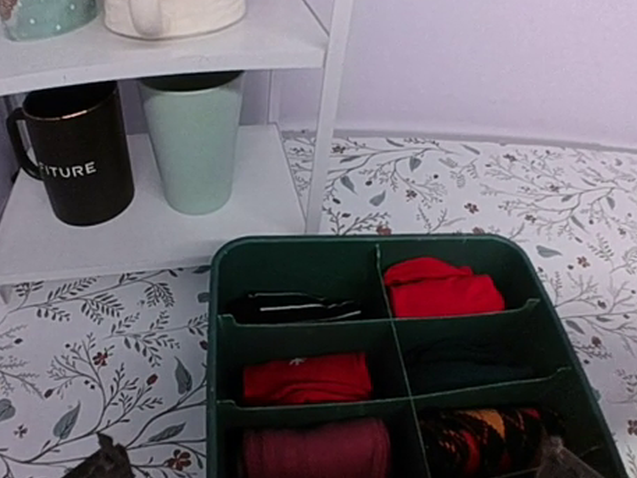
Which one is farther, camera-wise: point <187, 62> or point <407, 213>?
Answer: Point <407, 213> is the farther one.
Camera distance of point <413, 259>? (Unit: meters)
Answer: Close to 0.350 metres.
i need the depth for point <542, 13>
(Unit: meters)
Answer: Close to 0.522 metres.
Which is farther from the spot the photo was taken from, point <314, 245> or point <620, 110>?
Answer: Point <620, 110>, it's more distant.
Depth reading at point <96, 252>? (Unit: meters)
Answer: Depth: 0.377 metres.
